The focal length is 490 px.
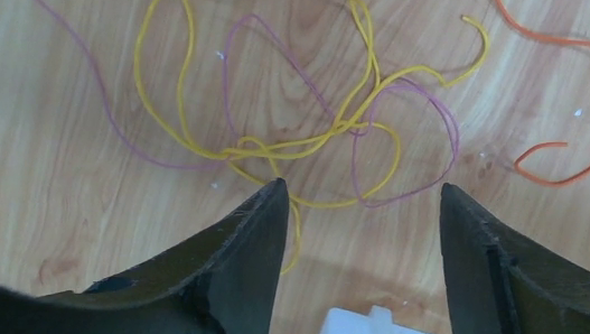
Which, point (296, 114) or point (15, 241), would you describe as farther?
point (15, 241)

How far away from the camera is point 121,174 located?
256 millimetres

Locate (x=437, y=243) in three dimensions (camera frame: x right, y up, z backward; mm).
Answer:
(75, -41, -251)

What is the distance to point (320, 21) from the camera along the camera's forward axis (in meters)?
0.22

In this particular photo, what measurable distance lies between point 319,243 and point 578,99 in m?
0.15

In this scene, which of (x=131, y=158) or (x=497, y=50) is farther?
(x=131, y=158)

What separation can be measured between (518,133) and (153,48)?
18.0 centimetres

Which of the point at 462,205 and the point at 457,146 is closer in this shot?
the point at 462,205

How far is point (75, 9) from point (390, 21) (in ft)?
0.47

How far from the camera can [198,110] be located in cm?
24.0

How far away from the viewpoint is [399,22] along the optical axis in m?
0.22

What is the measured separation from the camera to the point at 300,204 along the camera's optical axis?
0.825 feet

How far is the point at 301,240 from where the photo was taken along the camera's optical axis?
0.26 metres

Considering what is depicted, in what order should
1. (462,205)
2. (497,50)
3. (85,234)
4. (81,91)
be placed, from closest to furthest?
(462,205)
(497,50)
(81,91)
(85,234)

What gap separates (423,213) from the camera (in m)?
0.25

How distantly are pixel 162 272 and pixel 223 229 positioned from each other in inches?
0.92

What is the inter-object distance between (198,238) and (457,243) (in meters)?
0.06

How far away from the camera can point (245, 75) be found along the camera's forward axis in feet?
0.76

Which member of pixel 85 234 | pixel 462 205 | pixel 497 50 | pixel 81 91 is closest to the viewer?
pixel 462 205

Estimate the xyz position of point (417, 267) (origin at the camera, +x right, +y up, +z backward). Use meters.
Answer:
(0.066, -0.054, -0.257)

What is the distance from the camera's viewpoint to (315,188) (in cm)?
24.8

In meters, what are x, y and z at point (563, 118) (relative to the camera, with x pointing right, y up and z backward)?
(0.132, 0.024, -0.221)

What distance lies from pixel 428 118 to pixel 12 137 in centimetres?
20.2
